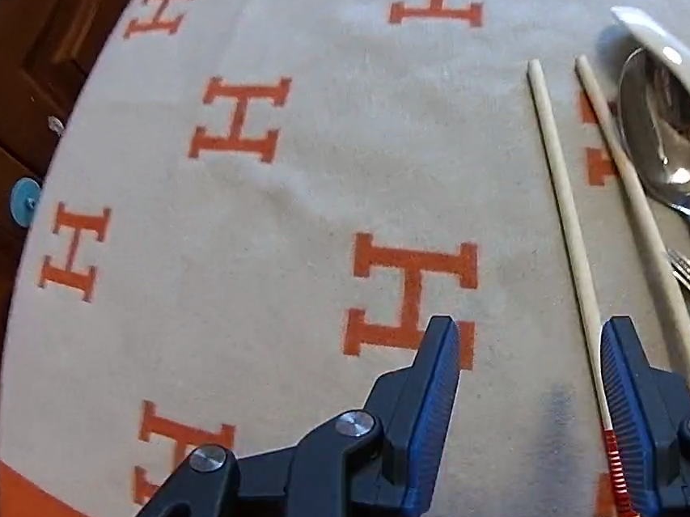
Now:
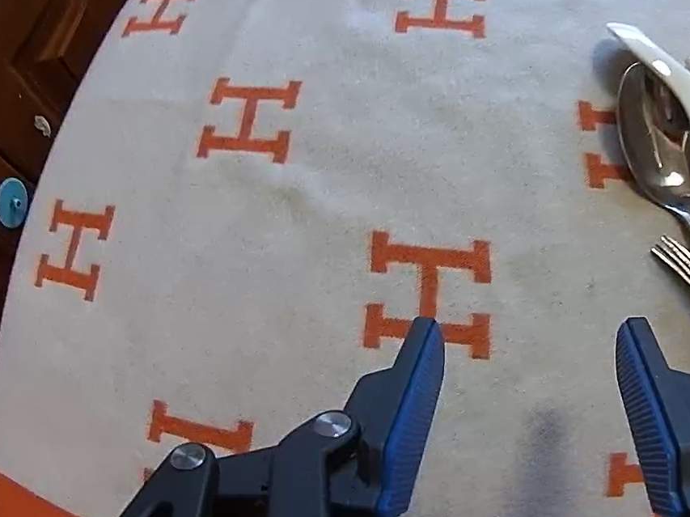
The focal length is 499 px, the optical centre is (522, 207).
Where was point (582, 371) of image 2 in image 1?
[571, 385]
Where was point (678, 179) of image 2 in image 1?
[685, 175]
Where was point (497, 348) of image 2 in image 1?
[480, 358]
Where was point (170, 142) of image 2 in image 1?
[164, 143]
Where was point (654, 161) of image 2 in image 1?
[657, 156]
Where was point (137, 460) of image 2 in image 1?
[129, 459]
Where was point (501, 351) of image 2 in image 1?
[484, 362]
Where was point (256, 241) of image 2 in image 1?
[243, 243]
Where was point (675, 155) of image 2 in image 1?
[682, 150]
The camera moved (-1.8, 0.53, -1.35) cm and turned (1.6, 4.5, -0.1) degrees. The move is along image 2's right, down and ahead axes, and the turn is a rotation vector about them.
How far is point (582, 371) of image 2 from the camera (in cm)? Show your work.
Same point in image 1: (571, 385)
Lens distortion: too large to triangulate
Depth ≈ 17.6 cm
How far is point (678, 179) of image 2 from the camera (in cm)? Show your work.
Same point in image 1: (685, 175)
Lens distortion: too large to triangulate
Depth ≈ 20.3 cm
